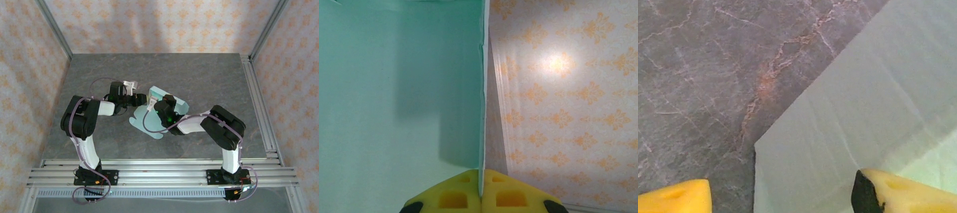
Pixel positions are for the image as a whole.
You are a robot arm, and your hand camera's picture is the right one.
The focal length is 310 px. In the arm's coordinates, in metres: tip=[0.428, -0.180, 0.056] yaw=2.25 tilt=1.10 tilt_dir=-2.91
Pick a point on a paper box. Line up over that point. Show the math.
Paper box: pixel (926, 76)
Where the gripper would land: (717, 196)
Error right in the image ≈ 0.015 m
Error up in the image ≈ 0.025 m
Image right, in the arm's axes = (cos(yaw), sin(yaw)) = (cos(2.25), sin(2.25)) = (-0.628, 0.778)
Image up, in the arm's axes = (-sin(yaw), cos(yaw)) = (-0.778, -0.628)
Move = error right × image right + error up × image up = 0.015 × (-0.628, 0.778) + 0.025 × (-0.778, -0.628) = (-0.029, -0.004) m
Goal = tip + move = (0.428, -0.180) + (-0.029, -0.004) = (0.399, -0.184) m
Distance to move = √((-0.029)² + (-0.004)²) = 0.029 m
Lined up to begin with (within 0.02 m)? 0.029 ≥ 0.02, so no
